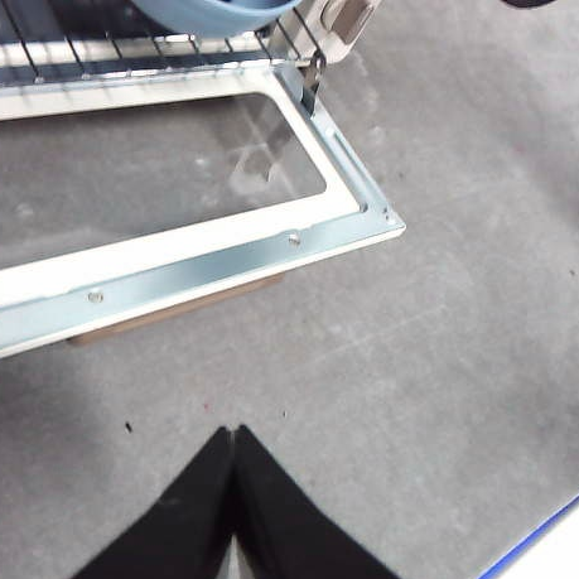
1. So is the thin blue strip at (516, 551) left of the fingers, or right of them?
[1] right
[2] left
[1] right
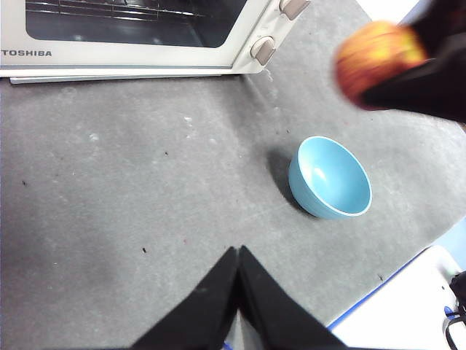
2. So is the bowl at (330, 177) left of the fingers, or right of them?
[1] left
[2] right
[2] right
